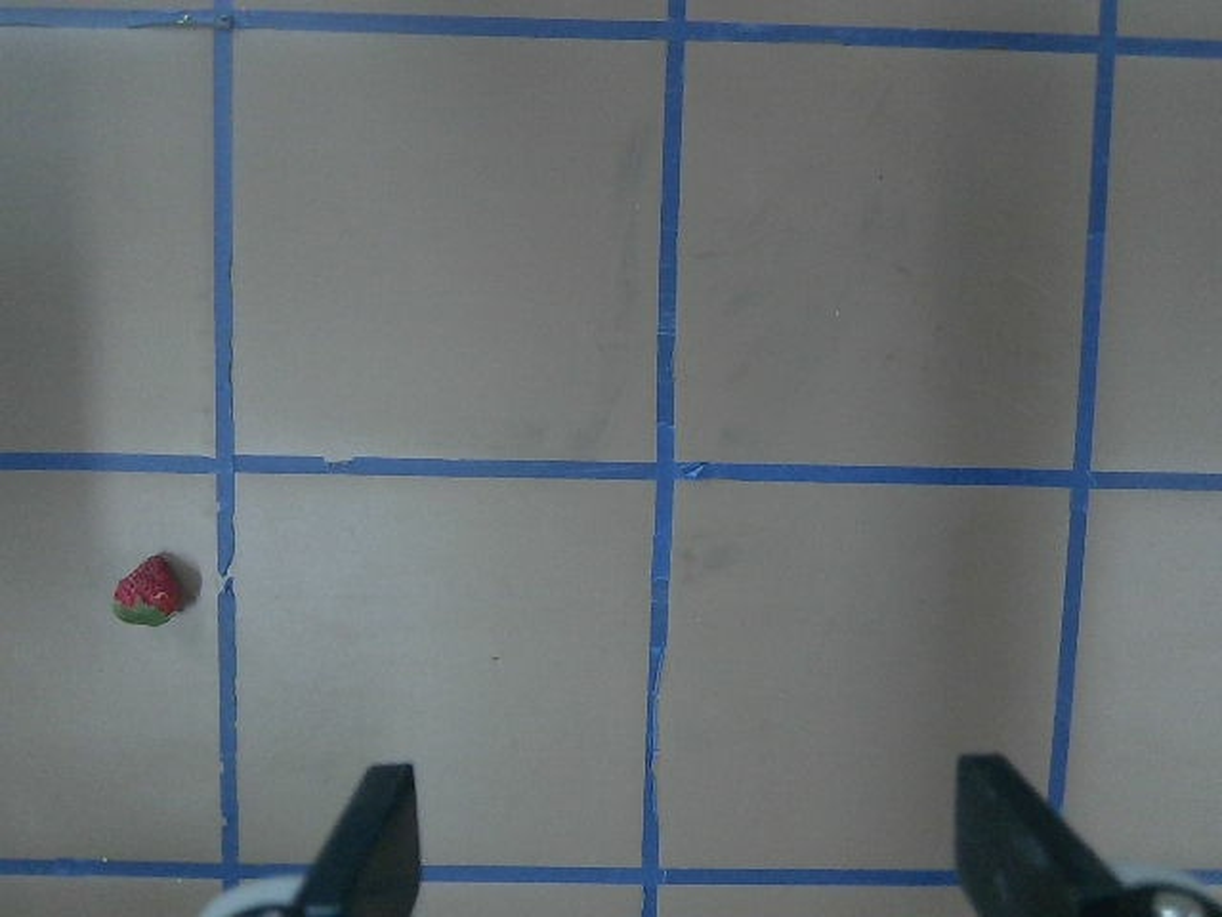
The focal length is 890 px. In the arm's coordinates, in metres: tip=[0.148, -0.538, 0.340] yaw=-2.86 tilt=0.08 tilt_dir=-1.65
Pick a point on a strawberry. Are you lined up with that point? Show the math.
Strawberry: pixel (146, 593)
Spot straight below the gripper: (625, 548)
Error right in the image ≈ -0.256 m
Error up in the image ≈ -0.013 m
Image right, in the arm's axes = (cos(yaw), sin(yaw)) = (cos(-2.86), sin(-2.86)) = (-0.961, -0.278)
Image up, in the arm's axes = (-sin(yaw), cos(yaw)) = (0.278, -0.961)
Move = error right × image right + error up × image up = -0.256 × (-0.961, -0.278) + (-0.013) × (0.278, -0.961) = (0.242, 0.084) m
New position = tip + move = (0.148, -0.538) + (0.242, 0.084) = (0.390, -0.454) m
Distance to move = √(0.242² + 0.084²) = 0.256 m
Lined up (within 0.02 m)? 0.256 ≥ 0.02, so no
